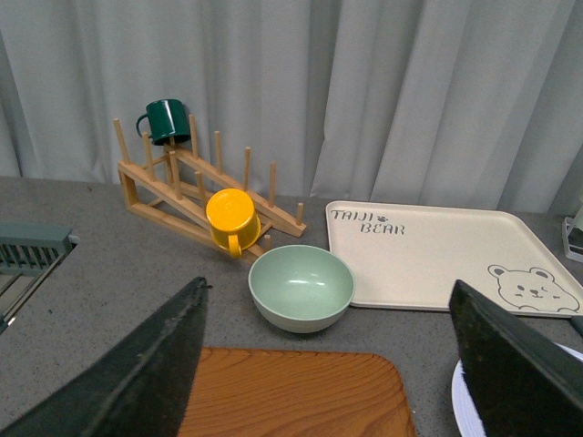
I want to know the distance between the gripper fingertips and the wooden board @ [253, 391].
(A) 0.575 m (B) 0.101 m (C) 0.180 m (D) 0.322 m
(D)
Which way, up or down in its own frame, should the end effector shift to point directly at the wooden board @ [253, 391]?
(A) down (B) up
(A)
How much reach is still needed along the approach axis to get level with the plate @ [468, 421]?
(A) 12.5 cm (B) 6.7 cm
(A)
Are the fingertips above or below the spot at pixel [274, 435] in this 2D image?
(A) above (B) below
(A)
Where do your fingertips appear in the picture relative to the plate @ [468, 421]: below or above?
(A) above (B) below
(A)
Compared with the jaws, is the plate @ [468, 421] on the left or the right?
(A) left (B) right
(B)
